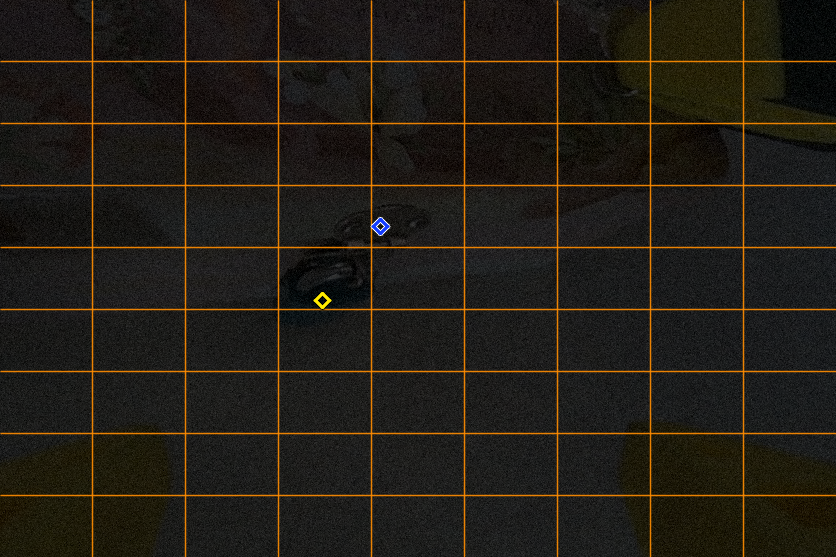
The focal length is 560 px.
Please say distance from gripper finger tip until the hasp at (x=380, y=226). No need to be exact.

2 inches.

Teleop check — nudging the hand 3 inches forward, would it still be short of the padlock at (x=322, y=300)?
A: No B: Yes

A

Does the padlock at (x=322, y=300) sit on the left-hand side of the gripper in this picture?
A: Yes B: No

A

